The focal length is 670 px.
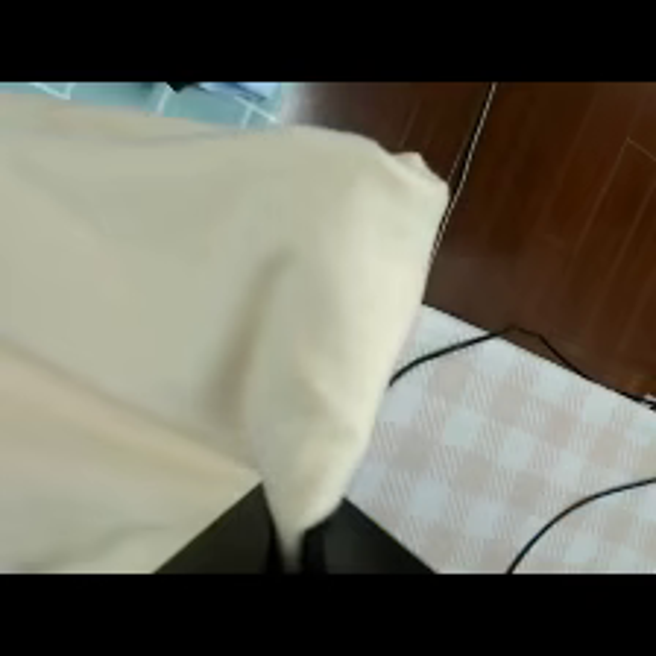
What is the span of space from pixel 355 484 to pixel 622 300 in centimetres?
32.2

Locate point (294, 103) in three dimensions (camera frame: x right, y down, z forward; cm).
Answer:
(0.7, -18.5, 47.8)

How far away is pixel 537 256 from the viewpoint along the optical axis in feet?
1.950

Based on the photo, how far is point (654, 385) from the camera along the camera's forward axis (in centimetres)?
67.7

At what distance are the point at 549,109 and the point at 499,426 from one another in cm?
27.7

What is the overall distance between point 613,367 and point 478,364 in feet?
0.544

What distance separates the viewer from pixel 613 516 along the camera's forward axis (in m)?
0.688

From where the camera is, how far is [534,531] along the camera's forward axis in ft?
2.123

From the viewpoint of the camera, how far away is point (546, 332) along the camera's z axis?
61.2 cm

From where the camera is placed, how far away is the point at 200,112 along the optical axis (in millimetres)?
450

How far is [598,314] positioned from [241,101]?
0.393 metres

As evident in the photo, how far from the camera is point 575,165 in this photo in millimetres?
596

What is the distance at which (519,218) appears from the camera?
580 mm

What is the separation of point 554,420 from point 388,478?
0.608 ft

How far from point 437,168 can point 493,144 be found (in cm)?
6.0

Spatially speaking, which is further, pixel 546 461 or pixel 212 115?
pixel 546 461

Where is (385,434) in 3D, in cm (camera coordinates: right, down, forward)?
(8.3, 5.9, 55.7)

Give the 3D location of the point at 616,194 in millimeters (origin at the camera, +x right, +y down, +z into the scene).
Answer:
(305, -156, 620)

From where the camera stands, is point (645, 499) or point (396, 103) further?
point (645, 499)

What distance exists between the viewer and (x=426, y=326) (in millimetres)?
554
